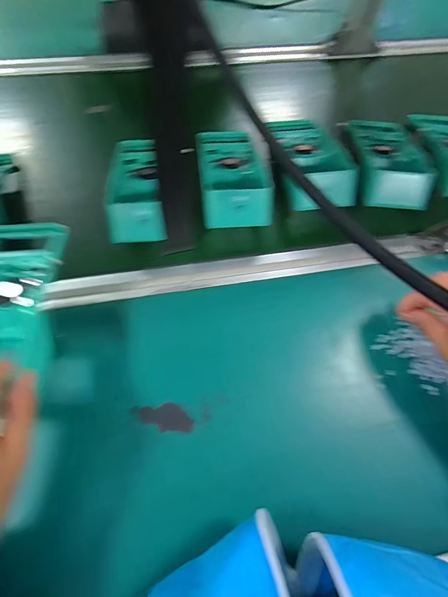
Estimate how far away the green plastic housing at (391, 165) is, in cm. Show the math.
Endpoints: (347, 122), (425, 209)
Physical size ≈ 16.8 cm
Size in pixels = √((425 − 347)² + (209 − 122)²) = 117 px
Focal length ≈ 320 px
Distance from the camera = focal length × physical size / size in pixels = 320 × 16.8 / 117 = 45.9 cm
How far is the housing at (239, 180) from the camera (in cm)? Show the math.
Endpoints: (234, 131), (234, 228)
Physical size ≈ 13.5 cm
Size in pixels = 228 − 131 = 97 px
Distance from the camera = focal length × physical size / size in pixels = 320 × 13.5 / 97 = 44.5 cm
